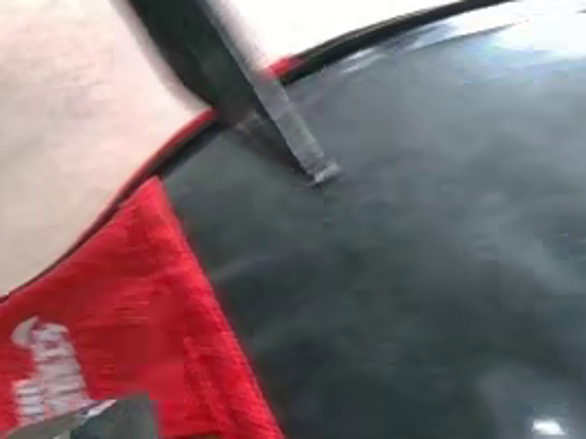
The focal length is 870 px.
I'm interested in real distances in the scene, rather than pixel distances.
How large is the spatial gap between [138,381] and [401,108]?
86 millimetres

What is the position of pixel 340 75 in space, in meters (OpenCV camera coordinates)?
(0.011, -0.034, 0.215)

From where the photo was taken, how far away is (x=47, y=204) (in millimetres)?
239

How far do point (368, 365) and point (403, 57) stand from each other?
88 mm

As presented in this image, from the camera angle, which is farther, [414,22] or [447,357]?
[414,22]

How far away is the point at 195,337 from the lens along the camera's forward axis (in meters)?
0.17

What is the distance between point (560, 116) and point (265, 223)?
0.222ft

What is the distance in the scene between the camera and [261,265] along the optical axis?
17.8cm

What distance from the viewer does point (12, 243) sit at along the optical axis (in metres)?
0.23

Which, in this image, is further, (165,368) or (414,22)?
(414,22)

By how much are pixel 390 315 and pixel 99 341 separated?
6.0cm

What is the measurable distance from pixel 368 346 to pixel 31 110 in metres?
0.15

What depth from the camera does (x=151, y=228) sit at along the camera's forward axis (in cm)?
18.5

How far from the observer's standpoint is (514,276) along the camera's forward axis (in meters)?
0.16

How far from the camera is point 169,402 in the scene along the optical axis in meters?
0.16

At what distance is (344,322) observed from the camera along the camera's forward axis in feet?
0.54

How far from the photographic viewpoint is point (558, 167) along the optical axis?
0.18m

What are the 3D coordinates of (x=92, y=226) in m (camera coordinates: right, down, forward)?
(-0.047, 0.002, 0.205)

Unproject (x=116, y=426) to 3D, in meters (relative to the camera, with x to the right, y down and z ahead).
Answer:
(-0.017, 0.021, 0.084)
